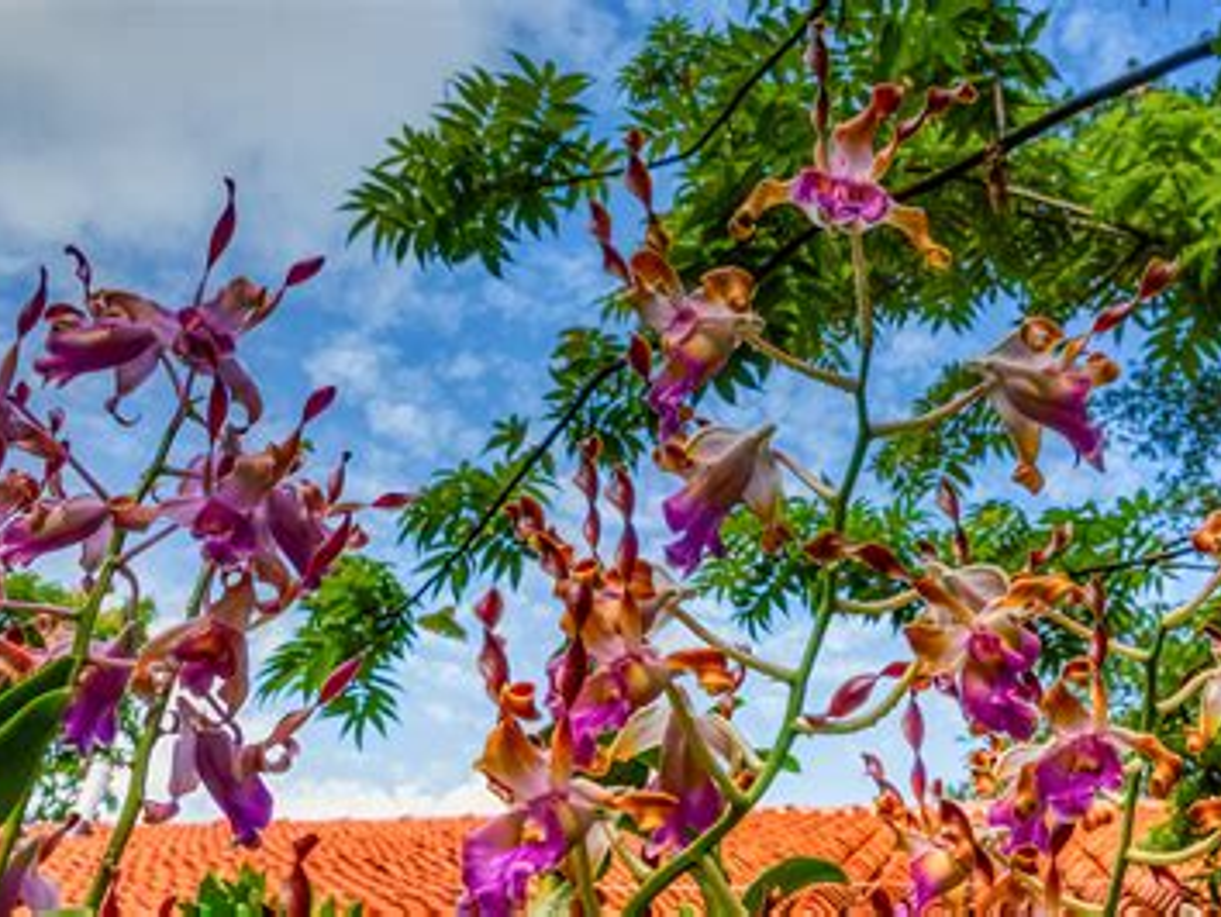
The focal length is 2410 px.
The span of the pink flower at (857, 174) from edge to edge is 0.063 meters.
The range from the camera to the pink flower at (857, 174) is 0.716 meters.
